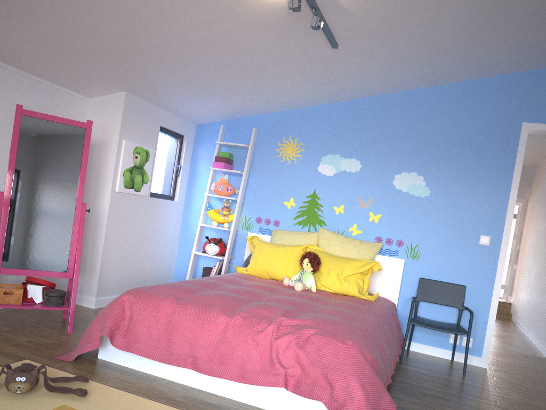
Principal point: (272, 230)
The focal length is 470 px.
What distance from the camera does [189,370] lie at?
2.64 m

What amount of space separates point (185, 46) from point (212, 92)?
36.7 inches

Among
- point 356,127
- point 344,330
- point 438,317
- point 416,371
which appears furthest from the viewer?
point 356,127

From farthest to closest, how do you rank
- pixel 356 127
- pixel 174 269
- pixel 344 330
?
pixel 174 269, pixel 356 127, pixel 344 330

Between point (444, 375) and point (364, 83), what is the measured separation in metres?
2.50

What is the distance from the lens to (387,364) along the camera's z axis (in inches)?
117

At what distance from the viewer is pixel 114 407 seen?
7.30ft

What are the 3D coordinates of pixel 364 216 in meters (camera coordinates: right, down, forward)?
(0.87, -0.14, 4.46)

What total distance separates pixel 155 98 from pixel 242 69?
3.16 ft

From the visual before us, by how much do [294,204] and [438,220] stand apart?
137cm

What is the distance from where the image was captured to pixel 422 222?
4.28 m

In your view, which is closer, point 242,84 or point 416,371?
point 416,371

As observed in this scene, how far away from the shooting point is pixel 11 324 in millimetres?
3236

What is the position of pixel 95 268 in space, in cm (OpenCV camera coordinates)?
(-151, 32, 400)

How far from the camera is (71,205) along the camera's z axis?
335cm

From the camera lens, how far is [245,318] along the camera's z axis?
2632 mm

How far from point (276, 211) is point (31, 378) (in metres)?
2.95

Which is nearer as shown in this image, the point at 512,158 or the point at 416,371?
the point at 416,371

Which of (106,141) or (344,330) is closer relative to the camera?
(344,330)

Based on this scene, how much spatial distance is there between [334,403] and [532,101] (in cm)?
325

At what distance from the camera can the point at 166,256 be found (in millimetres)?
4930

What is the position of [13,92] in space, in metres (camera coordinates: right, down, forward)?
(-1.85, -0.99, 3.38)

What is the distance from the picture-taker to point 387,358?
9.75 ft
